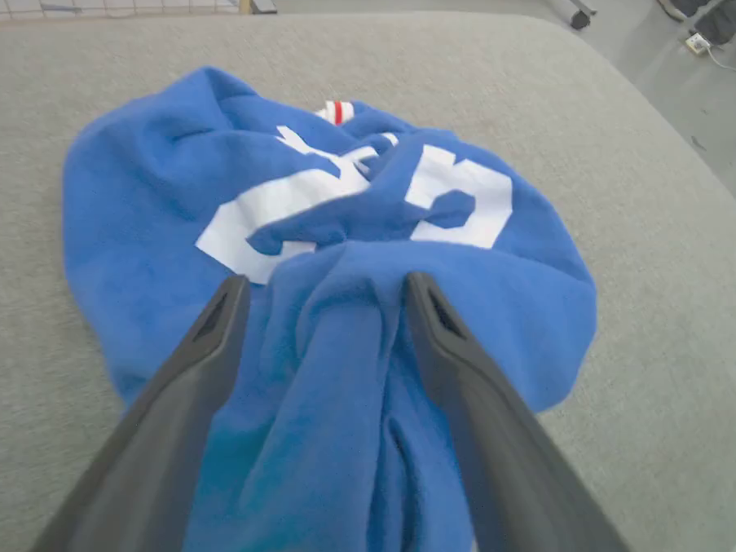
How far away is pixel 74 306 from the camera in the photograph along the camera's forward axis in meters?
0.148

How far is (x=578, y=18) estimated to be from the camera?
143.5cm

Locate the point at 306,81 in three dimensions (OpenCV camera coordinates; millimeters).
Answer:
(-41, -133, 261)

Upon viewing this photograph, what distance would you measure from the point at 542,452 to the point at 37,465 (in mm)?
159

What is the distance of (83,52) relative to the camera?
0.207 m

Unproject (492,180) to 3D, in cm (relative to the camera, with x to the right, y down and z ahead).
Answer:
(5.9, -4.7, 19.9)

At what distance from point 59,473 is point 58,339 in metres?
0.049

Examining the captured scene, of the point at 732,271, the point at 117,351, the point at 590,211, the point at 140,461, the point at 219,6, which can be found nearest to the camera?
the point at 140,461

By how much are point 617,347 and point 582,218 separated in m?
0.093

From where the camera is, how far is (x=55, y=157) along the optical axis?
6.73 inches

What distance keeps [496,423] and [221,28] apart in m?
0.303

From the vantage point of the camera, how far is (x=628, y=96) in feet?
1.435

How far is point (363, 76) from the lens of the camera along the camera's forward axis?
287 millimetres

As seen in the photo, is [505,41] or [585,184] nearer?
[585,184]

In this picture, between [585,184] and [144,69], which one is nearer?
[144,69]

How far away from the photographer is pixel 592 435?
232 mm

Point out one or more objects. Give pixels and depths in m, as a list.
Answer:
- garment (160, 209): 0.170 m

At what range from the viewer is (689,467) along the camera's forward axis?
10.05 inches
